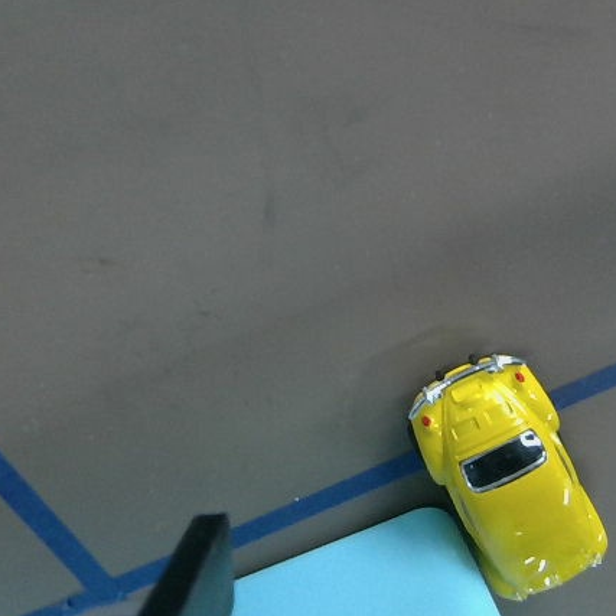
A grasp on the car at pixel 485,423 requires a jaw opening of about 4 centimeters.
The range from the camera to the car at pixel 485,423 is 21 centimeters.
